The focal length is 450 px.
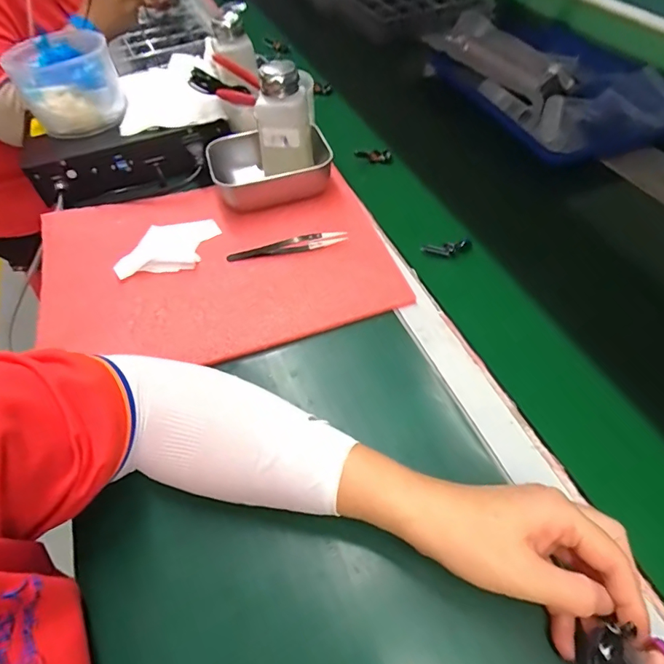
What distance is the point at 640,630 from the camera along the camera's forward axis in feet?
0.753

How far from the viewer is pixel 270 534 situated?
0.995ft

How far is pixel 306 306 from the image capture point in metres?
0.421

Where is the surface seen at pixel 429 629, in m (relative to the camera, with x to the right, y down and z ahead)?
(0.061, 0.184, 0.277)

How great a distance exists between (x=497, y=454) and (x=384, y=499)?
120 mm

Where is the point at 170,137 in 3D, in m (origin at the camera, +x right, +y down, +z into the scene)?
(-0.192, -0.230, 0.529)

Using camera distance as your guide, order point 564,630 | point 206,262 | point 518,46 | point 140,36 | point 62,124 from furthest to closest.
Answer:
point 140,36, point 518,46, point 62,124, point 206,262, point 564,630

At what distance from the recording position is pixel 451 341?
397 mm

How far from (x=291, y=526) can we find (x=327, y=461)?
0.199 feet

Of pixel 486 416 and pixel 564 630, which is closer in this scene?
pixel 564 630

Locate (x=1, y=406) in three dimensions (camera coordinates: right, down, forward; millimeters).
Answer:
(-164, 37, 222)

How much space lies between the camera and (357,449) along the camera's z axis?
11.21 inches

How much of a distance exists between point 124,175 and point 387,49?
1.935 feet

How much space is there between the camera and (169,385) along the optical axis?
0.311 m

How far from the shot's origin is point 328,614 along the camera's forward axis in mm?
289

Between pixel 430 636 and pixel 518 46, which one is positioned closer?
pixel 430 636

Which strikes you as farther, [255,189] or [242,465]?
[255,189]

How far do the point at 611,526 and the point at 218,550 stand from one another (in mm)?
248

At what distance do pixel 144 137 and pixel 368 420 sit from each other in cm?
42.2

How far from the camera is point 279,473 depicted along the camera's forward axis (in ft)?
0.916

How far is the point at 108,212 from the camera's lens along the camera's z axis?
514mm

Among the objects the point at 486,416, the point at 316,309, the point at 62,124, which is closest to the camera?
the point at 486,416

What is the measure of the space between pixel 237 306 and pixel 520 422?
0.268 meters
